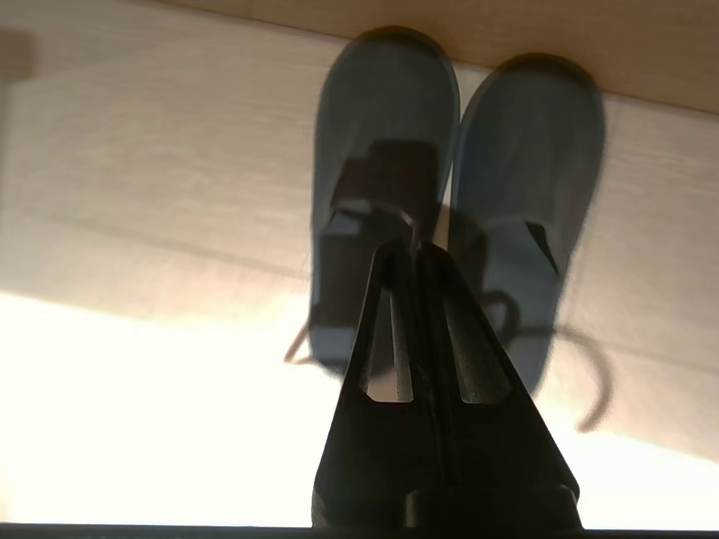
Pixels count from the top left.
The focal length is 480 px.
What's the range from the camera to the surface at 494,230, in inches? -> Looks like 13.6 inches.
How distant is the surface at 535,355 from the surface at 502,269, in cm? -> Estimated: 6.8 centimeters.
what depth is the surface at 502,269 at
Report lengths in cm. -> The camera is 35.7 centimeters from the surface at 502,269.
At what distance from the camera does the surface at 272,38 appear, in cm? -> The depth is 39.6 centimeters.
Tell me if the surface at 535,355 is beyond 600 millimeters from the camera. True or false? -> false
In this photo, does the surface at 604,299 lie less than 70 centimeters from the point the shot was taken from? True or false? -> true
